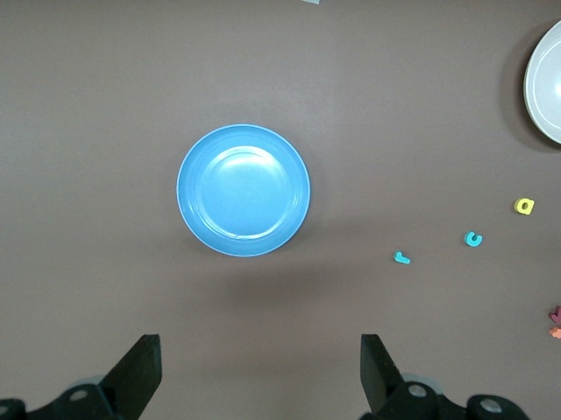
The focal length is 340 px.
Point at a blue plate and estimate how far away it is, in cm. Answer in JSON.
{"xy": [242, 178], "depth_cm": 51.9}
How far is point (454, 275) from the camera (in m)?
0.556
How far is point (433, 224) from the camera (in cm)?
54.3
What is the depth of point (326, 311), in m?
0.559
